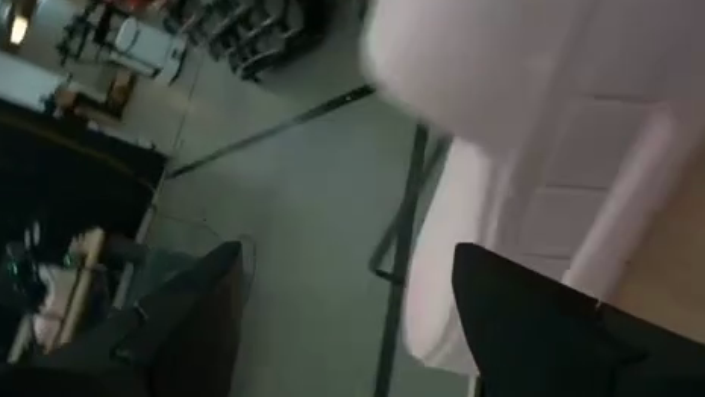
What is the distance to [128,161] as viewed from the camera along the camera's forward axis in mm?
4139

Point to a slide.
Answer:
(576,73)

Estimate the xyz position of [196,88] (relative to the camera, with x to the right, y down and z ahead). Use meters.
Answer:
(-1.556, -1.093, 4.719)

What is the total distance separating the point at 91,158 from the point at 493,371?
4474 mm

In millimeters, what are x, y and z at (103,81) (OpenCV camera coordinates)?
(-2436, -1151, 4551)

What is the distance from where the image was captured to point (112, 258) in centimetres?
222.6

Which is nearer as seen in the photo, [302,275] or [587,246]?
[587,246]

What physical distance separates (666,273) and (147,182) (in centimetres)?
445.6

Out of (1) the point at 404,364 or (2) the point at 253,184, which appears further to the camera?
(2) the point at 253,184

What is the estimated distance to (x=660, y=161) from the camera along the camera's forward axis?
0.699 ft

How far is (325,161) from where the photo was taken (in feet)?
7.986

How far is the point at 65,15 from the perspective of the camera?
165.15 inches

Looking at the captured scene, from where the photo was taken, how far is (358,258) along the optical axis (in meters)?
1.995

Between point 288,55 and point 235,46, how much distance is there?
0.342 meters

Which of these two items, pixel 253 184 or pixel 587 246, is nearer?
pixel 587 246

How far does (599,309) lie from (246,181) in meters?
3.107

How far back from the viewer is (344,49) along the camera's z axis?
8.684 feet

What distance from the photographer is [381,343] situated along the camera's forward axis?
1.747m
